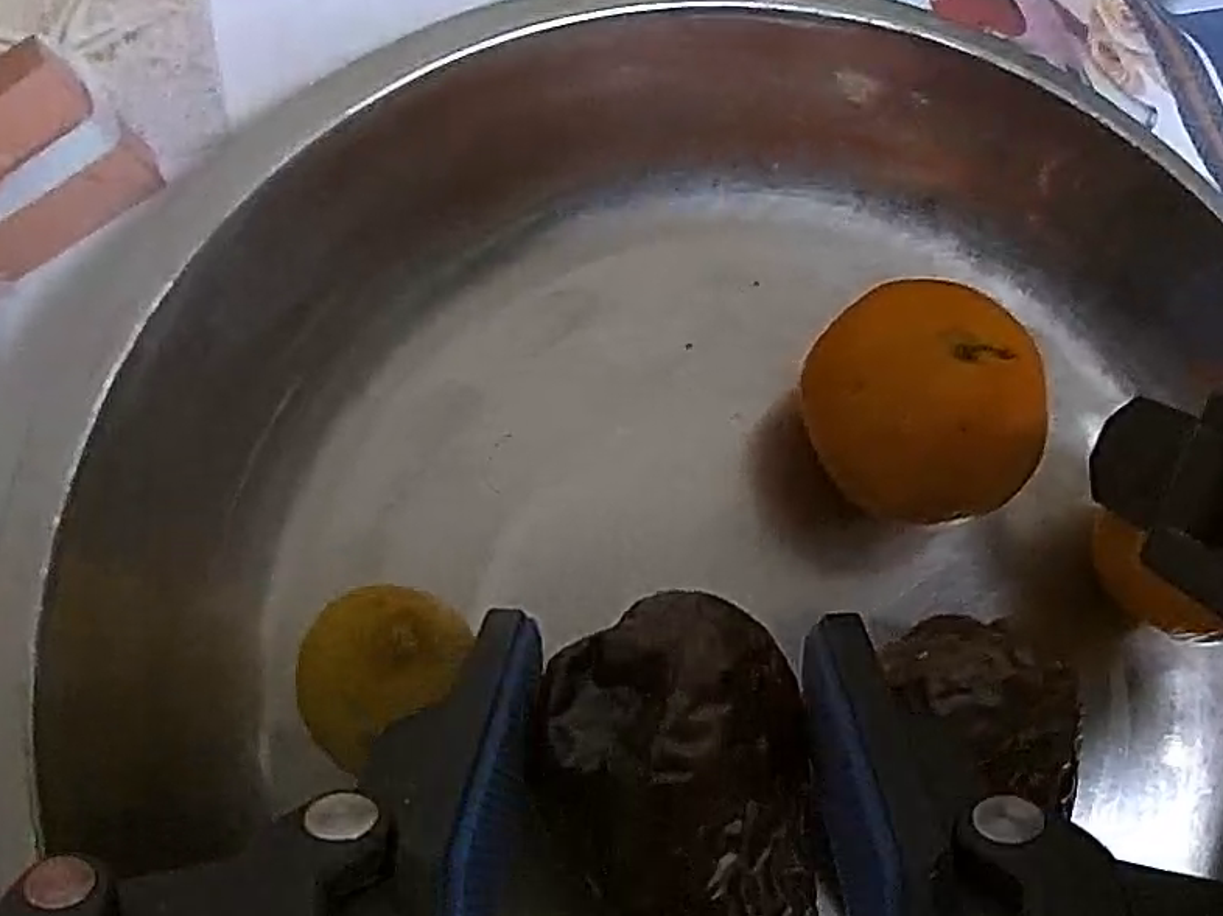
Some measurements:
Query: Listing the dark brown fruit at pixel column 665, row 728 and the orange at pixel column 925, row 411 by position from left to right, someone accidentally reversed the order. Which ended up first, the dark brown fruit at pixel column 665, row 728 or the orange at pixel column 925, row 411?
Result: the orange
Query: An arrow in the image starts at the dark brown fruit at pixel column 665, row 728 and ends at the orange at pixel column 925, row 411. Ignoring vertical movement, which way does it point, right or left?
Result: right
